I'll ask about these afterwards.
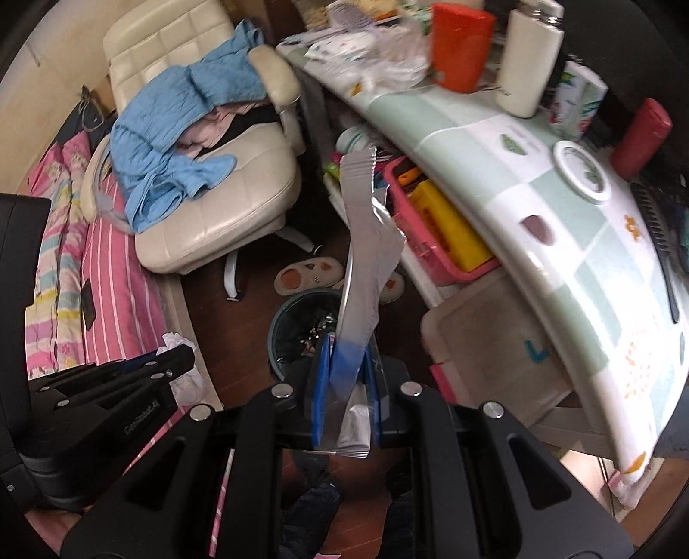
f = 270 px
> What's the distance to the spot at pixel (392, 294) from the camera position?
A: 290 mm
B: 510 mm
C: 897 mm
C
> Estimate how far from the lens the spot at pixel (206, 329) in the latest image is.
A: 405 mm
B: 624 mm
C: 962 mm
C
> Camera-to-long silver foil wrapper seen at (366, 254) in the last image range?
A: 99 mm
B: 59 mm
A
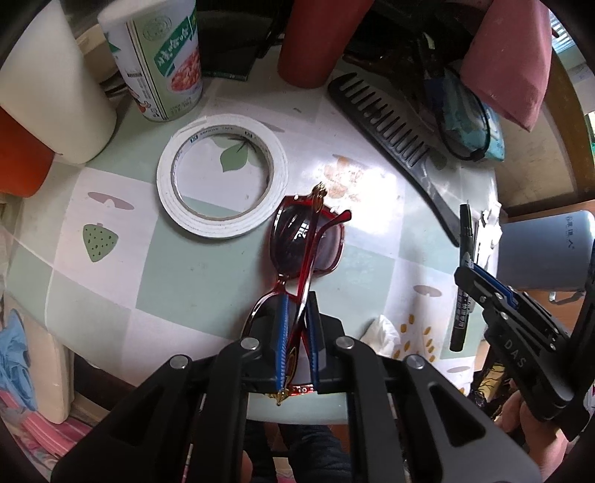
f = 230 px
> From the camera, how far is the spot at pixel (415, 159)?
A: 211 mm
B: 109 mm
A
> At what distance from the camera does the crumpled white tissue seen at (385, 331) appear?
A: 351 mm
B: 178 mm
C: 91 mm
B
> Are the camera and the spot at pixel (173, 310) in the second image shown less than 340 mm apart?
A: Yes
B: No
A
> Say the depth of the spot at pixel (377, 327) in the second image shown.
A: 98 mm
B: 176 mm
B
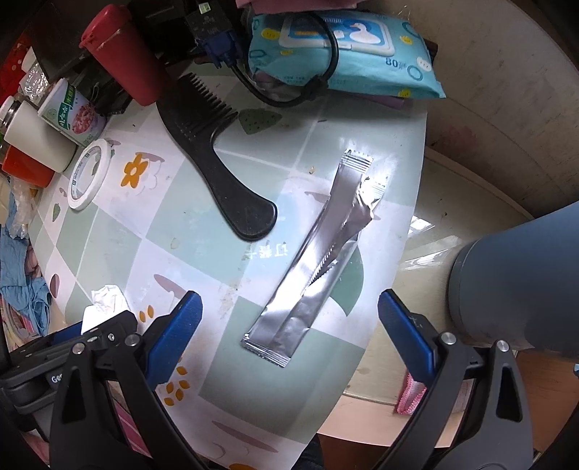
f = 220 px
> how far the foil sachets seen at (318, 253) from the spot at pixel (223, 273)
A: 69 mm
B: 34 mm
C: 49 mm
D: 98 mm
A
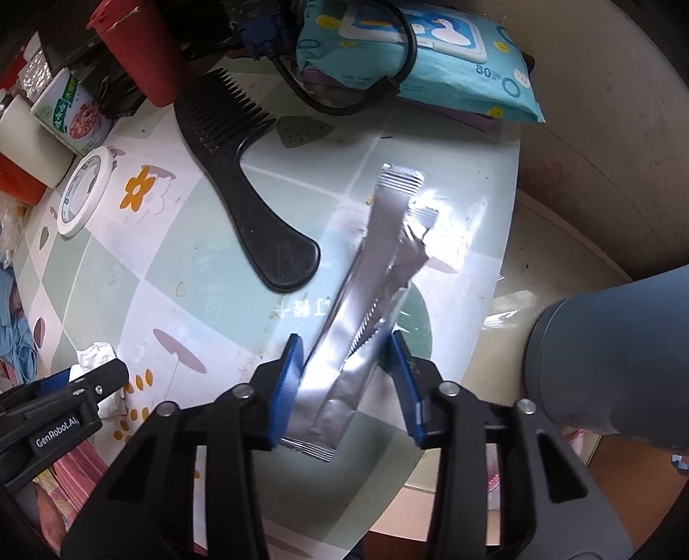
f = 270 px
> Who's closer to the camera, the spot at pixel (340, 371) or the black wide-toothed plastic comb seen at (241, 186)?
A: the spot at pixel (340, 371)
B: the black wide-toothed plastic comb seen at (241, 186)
A
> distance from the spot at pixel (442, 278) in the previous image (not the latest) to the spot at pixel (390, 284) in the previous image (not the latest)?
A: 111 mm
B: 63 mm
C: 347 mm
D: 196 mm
D
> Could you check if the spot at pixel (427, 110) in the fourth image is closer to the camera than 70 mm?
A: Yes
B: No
B
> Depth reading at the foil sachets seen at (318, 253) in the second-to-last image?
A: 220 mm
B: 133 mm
B
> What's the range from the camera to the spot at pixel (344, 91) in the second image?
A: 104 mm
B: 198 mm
B
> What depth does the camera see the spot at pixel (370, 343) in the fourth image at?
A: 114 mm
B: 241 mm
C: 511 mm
A
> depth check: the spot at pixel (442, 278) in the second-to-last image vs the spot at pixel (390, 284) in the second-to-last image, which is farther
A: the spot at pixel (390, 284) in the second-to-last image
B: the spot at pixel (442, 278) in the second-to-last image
B
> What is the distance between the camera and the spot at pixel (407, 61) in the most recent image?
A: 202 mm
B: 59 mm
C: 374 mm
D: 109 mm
D
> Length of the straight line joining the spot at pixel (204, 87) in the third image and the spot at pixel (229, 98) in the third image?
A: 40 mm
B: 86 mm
A
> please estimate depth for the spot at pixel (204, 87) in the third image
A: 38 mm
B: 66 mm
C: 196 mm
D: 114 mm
C
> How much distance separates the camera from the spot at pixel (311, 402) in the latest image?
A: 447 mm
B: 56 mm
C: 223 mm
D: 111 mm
D
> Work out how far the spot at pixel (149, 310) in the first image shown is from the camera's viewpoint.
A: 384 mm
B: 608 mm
B
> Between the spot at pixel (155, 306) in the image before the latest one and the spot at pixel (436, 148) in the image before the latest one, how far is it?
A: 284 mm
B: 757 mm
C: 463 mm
C
